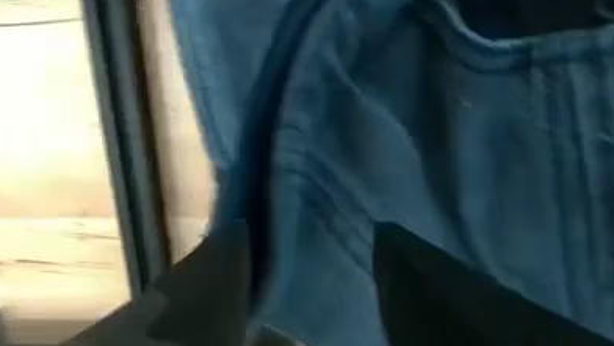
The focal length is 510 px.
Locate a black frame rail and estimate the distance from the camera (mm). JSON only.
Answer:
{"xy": [107, 108], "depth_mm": 246}

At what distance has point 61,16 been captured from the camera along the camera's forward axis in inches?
9.40

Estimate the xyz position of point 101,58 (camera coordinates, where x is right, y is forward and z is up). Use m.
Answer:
(-0.098, 0.235, 0.055)

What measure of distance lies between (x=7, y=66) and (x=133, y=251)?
0.12 m

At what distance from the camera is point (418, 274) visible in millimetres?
81

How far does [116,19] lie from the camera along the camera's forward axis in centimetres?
23.1

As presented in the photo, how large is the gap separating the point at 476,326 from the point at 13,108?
0.870 ft

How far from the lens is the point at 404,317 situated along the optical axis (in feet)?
0.29

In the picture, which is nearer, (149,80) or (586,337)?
(586,337)

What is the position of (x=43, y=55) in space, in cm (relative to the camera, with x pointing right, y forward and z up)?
(-13.4, 24.6, 5.9)

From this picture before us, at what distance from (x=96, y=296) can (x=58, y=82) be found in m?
0.12

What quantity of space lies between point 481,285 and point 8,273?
0.971ft

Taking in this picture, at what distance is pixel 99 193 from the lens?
0.27m

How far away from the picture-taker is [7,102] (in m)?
0.26

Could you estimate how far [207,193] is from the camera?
272mm

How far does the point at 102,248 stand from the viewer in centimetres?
27.9

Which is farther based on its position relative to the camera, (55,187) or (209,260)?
(55,187)

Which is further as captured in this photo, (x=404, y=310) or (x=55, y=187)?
(x=55, y=187)
